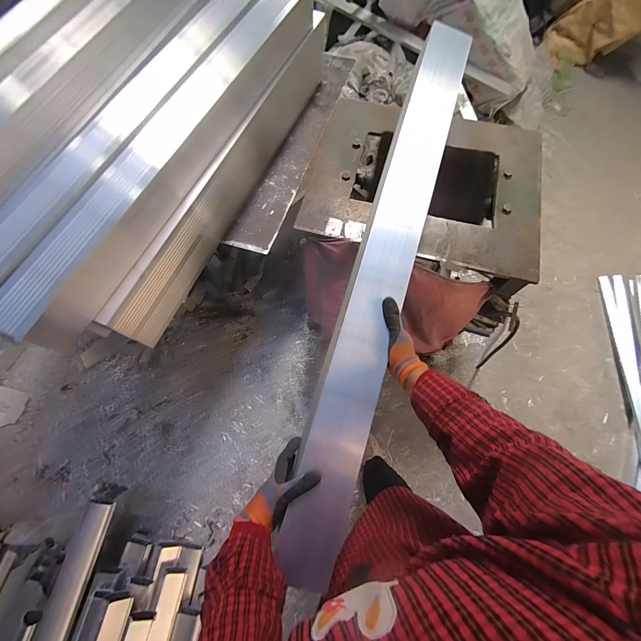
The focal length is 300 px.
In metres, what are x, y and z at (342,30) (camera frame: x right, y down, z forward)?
(0.126, -1.652, 1.724)

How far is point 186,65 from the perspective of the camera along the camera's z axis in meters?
0.769

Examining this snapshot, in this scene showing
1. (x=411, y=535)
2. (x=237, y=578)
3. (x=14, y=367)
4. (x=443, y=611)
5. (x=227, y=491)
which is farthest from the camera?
(x=14, y=367)

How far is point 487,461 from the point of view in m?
0.354

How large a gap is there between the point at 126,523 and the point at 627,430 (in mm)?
2001

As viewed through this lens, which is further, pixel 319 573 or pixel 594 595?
pixel 319 573

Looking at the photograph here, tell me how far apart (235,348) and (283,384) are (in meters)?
0.275

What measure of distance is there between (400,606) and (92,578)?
1.182m

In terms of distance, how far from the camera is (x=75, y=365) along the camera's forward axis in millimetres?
1346

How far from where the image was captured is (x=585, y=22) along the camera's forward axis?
5.859ft

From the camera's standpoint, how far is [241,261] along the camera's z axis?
1.308 meters

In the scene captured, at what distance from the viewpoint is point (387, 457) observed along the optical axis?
3.950 feet

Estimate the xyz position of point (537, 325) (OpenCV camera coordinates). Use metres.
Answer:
(0.995, 0.024, 1.387)

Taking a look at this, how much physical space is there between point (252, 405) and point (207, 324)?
1.416ft

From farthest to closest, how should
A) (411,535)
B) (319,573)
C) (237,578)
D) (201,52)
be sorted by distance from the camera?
(201,52) → (411,535) → (319,573) → (237,578)

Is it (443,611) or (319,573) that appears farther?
(319,573)

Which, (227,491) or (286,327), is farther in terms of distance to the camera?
(286,327)

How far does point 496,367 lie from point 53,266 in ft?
5.000

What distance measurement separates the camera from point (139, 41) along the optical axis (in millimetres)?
955

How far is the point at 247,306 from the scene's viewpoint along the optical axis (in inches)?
56.82

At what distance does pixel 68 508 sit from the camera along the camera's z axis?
3.791 ft

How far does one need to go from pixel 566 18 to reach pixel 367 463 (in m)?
2.788

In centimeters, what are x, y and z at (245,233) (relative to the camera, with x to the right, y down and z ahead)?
(-22.8, -26.4, 92.2)
